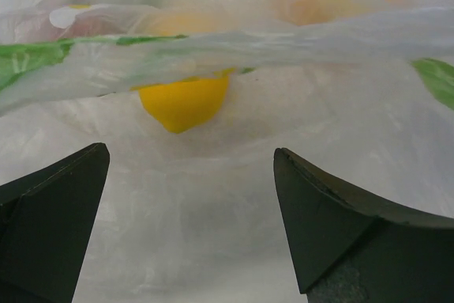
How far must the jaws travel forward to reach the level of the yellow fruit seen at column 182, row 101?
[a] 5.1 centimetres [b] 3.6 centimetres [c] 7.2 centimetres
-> c
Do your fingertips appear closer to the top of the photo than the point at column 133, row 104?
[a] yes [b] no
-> b
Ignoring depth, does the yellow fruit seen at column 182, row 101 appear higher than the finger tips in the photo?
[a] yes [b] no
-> a
